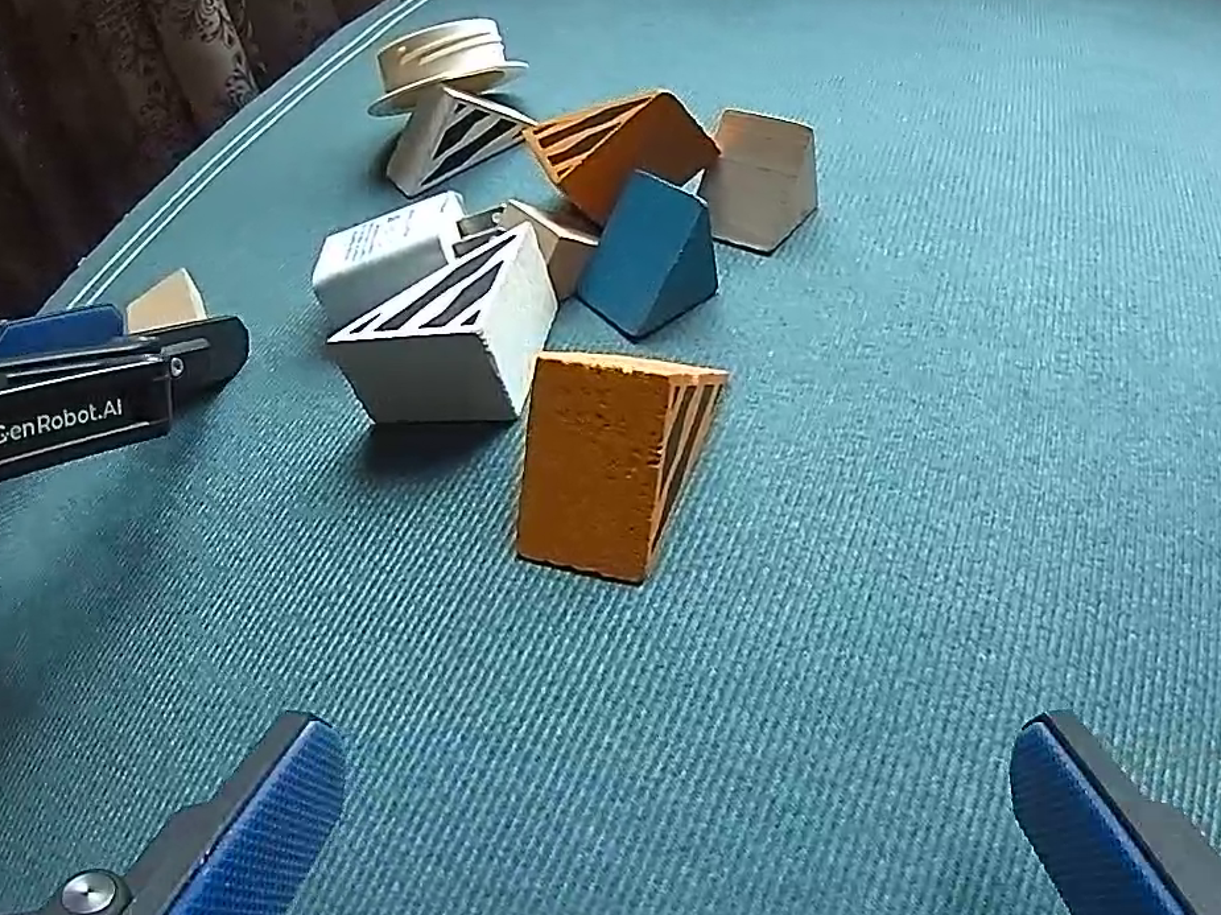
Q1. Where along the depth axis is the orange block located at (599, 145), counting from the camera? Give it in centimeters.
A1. 20.6 cm

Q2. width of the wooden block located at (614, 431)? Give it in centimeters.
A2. 3.3 cm

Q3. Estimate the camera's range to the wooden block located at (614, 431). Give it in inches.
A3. 6.2 in

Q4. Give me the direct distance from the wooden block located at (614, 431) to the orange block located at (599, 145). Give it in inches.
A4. 3.7 in

